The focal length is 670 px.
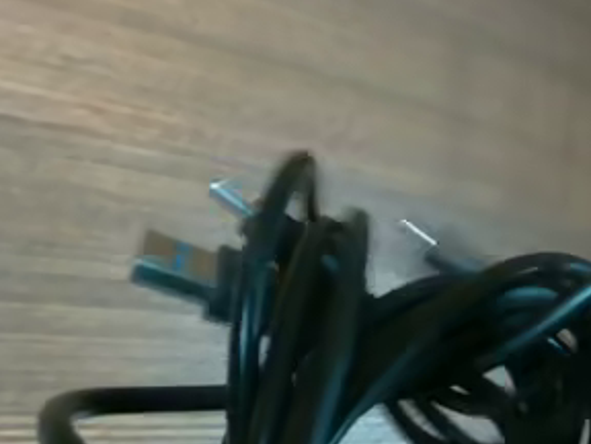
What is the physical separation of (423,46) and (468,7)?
5.1cm

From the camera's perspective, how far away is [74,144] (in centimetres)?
28.9

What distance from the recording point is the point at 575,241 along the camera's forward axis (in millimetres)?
473

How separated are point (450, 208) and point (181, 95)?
0.18m

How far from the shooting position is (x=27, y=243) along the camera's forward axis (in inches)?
10.74

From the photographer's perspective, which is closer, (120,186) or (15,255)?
(15,255)

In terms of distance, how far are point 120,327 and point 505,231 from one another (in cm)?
26.0

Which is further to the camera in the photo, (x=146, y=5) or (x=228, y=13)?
(x=228, y=13)

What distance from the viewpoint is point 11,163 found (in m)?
0.27

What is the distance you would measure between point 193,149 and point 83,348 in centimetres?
10.7

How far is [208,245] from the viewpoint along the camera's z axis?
319 mm

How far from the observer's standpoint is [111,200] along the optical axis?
295 millimetres

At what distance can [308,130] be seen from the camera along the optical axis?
1.180 feet

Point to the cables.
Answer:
(284, 366)

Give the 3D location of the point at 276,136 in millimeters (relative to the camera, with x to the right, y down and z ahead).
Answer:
(-11, -43, 348)

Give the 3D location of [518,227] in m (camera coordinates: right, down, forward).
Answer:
(0.142, 0.004, 0.442)

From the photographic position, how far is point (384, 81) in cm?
39.3
